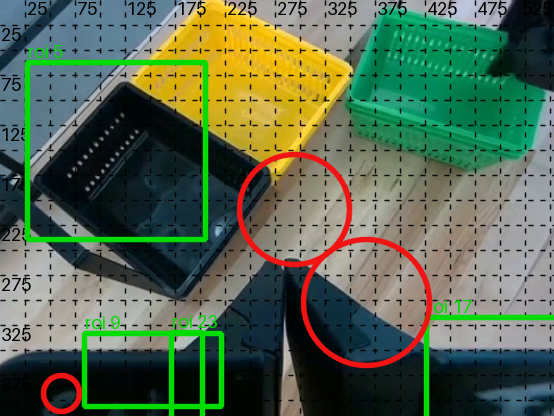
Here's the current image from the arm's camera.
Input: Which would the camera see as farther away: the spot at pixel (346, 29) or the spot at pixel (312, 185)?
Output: the spot at pixel (346, 29)
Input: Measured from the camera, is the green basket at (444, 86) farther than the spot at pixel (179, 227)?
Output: yes
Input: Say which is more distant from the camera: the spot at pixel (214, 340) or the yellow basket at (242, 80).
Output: the yellow basket at (242, 80)
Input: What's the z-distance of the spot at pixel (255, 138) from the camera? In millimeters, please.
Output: 388 mm
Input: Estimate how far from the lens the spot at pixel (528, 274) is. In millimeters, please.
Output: 350 mm
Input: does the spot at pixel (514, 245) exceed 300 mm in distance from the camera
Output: yes
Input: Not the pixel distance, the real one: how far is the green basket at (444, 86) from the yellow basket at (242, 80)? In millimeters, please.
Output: 215 mm
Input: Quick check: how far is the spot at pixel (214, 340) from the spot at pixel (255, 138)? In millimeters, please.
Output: 341 mm
